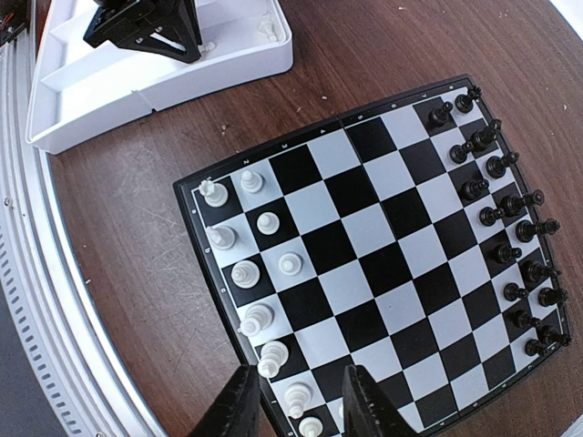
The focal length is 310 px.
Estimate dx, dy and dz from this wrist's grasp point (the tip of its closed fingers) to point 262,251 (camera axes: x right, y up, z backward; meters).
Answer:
(-0.026, 0.029, -0.129)

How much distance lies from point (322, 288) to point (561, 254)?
24.7 centimetres

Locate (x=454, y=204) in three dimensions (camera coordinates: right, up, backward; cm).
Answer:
(12.4, 1.0, -22.2)

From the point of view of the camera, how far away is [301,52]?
0.26 metres

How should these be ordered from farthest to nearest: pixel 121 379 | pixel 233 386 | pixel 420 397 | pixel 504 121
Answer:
1. pixel 504 121
2. pixel 121 379
3. pixel 420 397
4. pixel 233 386

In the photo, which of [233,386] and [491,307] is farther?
[491,307]

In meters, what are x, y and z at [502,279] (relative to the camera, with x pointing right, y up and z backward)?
(0.170, -0.052, -0.212)

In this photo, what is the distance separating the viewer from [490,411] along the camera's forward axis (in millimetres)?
209

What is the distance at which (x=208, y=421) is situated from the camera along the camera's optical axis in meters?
0.06

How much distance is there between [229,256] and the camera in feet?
0.72

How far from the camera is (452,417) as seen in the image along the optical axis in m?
0.20

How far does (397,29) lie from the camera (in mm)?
265

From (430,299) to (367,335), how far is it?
0.179 feet

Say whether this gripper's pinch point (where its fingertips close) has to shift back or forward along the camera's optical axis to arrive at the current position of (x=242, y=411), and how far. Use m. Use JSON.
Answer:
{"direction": "back", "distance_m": 0.020}

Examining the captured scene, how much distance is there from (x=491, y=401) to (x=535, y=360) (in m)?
0.06

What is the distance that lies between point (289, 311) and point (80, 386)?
229 millimetres

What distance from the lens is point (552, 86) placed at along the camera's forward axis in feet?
0.83

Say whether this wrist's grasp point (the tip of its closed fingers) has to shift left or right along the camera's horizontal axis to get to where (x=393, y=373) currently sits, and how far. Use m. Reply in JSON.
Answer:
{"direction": "right", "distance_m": 0.071}

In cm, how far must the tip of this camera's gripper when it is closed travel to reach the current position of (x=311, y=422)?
14.6

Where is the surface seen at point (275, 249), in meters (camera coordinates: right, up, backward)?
(-0.015, -0.024, -0.221)

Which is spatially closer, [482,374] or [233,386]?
[233,386]

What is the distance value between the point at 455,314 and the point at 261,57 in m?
0.26

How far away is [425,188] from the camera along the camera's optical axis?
22.4cm

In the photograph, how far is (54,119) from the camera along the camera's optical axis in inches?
10.05

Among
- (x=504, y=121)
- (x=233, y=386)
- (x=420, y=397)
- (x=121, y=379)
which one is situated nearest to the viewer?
(x=233, y=386)

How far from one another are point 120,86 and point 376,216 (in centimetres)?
27.4

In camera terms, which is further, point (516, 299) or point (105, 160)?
point (105, 160)
